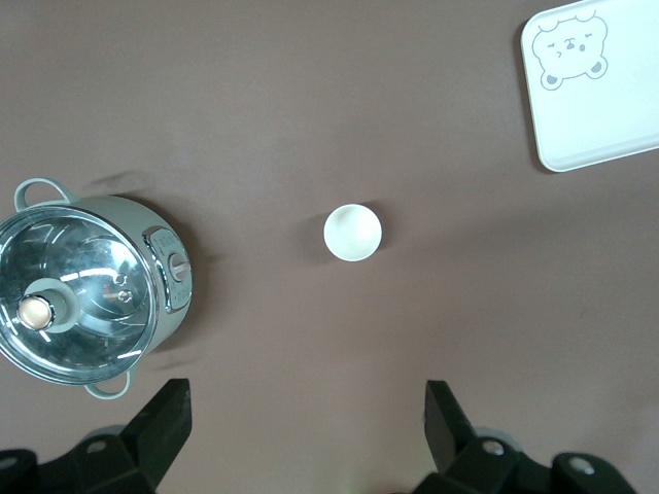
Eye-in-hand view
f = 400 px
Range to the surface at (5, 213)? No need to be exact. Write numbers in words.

Six hundred thirty-two millimetres

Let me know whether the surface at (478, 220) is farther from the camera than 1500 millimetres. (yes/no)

No

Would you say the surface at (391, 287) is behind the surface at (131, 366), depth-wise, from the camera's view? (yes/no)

Yes

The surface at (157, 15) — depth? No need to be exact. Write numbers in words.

Five hundred seventy-two millimetres

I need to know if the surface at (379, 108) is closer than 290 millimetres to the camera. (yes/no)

No

